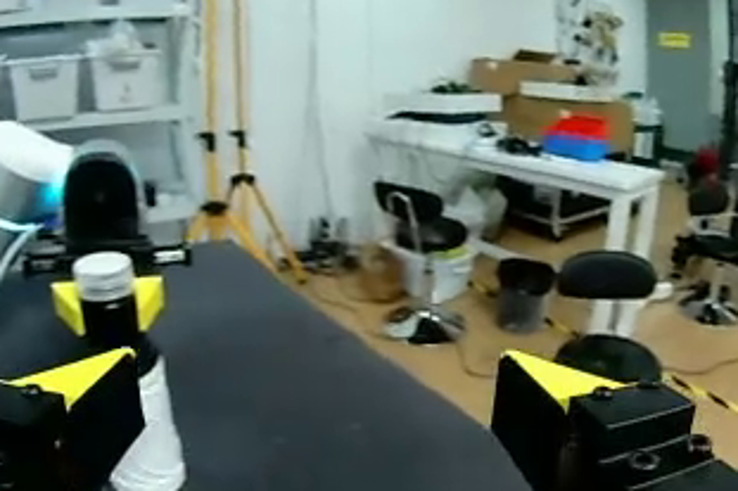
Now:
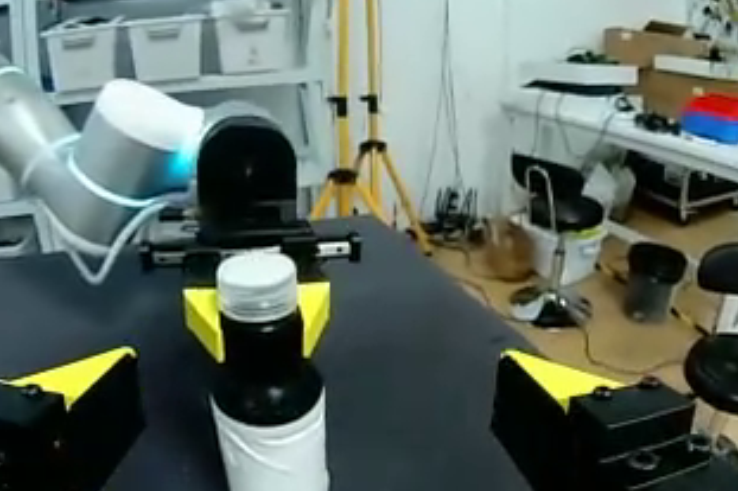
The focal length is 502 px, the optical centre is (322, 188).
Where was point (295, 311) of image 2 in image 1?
[131, 294]
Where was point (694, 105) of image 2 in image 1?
[557, 128]
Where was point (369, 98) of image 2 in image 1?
[237, 133]
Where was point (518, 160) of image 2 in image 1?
[380, 187]
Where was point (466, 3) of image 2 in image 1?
[333, 39]
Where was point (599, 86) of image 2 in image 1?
[462, 114]
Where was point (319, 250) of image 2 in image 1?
[156, 257]
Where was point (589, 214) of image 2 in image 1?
[452, 234]
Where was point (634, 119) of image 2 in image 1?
[496, 144]
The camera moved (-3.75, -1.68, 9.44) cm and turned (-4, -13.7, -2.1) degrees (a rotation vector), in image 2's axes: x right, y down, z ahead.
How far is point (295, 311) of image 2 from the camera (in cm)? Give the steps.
In image 1: (131, 294)
Lens distortion: too large to triangulate
Depth ≈ 24.1 cm
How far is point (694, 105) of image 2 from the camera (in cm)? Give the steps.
In image 1: (557, 128)
Lens distortion: too large to triangulate
Depth ≈ 162.4 cm
